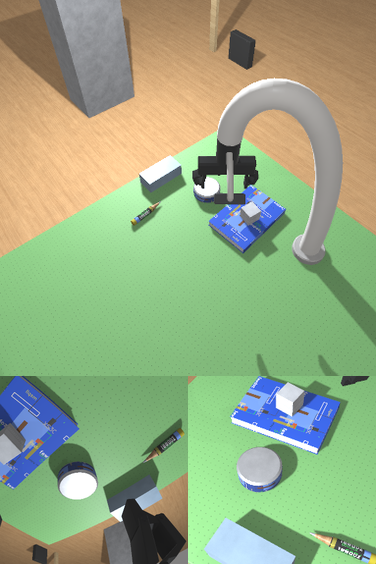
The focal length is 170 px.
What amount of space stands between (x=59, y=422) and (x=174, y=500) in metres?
2.144

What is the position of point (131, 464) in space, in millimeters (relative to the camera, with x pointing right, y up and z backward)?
(87, 12, -377)

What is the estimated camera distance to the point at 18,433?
0.254m

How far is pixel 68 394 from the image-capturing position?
258 mm

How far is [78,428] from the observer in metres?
0.277

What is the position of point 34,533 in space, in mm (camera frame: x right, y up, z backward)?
(-188, -212, -496)

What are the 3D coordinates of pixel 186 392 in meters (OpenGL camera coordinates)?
(0.197, 0.153, -0.287)

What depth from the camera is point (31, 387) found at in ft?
0.715

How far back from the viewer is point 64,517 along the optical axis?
461mm

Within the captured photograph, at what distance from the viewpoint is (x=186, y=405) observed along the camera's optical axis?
0.305 m

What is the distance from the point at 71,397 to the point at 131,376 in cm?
11.2

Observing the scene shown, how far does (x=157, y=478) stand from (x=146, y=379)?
0.826 ft

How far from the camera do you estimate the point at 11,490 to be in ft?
1.200

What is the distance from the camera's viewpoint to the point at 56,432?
274mm

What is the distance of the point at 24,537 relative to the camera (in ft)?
6.638
